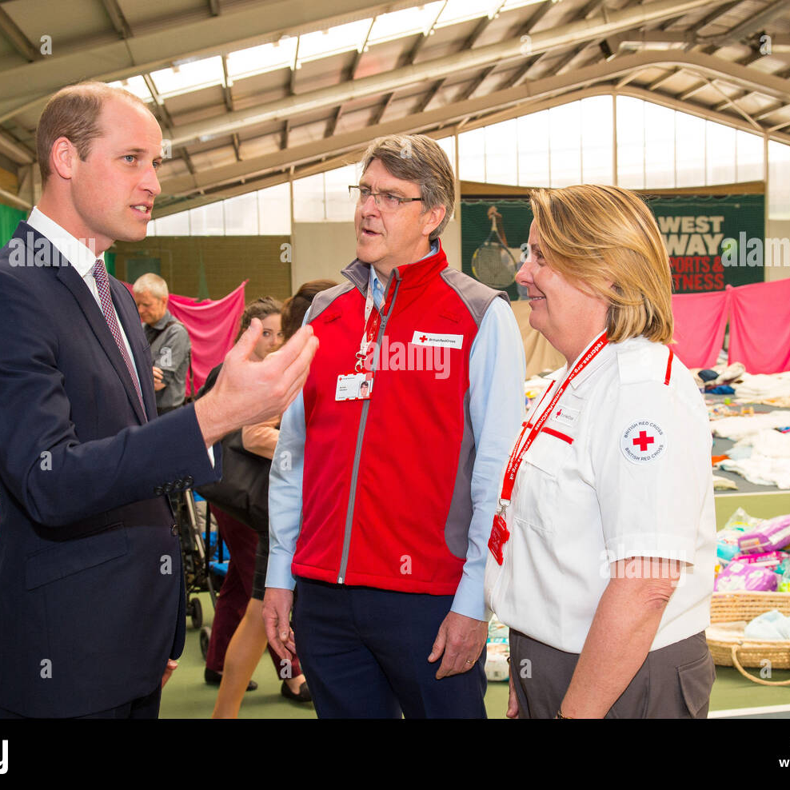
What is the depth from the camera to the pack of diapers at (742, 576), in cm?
417.6
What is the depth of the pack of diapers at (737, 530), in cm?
472.7
